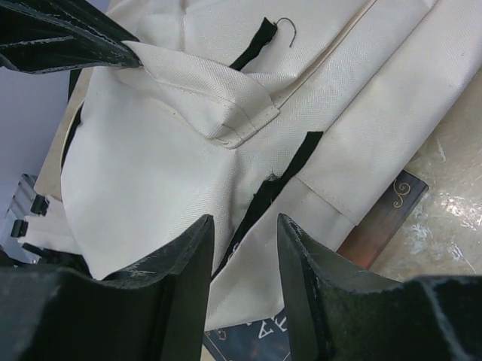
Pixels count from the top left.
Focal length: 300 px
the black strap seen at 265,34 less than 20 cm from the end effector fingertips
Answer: Yep.
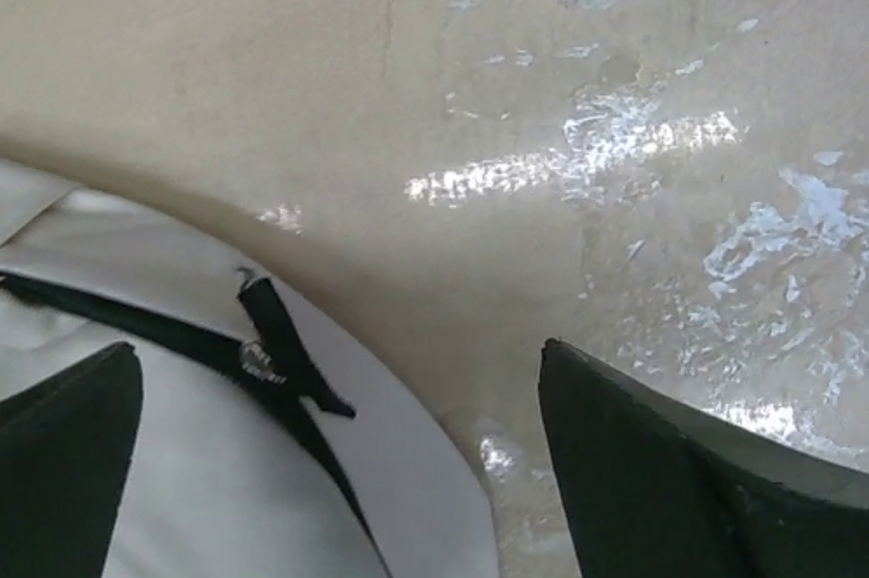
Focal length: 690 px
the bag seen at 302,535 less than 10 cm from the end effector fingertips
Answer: Yep.
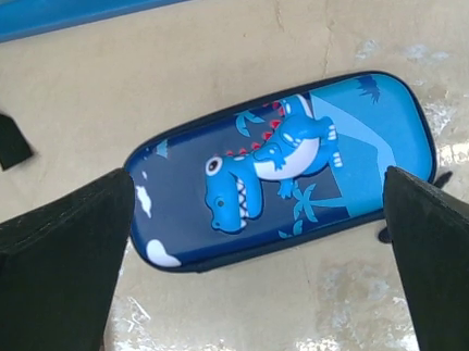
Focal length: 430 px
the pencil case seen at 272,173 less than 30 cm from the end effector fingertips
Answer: Yep.
